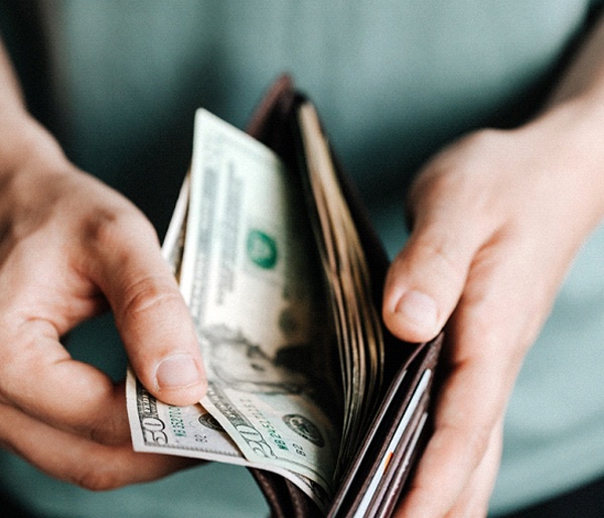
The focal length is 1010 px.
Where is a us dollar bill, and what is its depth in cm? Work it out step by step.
Pixel: (248, 319)
Edge pixels: (230, 126), (263, 468)
Size in the image = √((263 − 230)² + (468 − 126)²) = 344 px
Real size ≈ 13.5 cm
Distance from the camera = focal length × real size ÷ size in the image = 1010 × 13.5 ÷ 344 = 39.6 cm
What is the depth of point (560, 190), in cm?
41.0
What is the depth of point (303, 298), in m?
0.421
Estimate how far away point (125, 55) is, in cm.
47.5
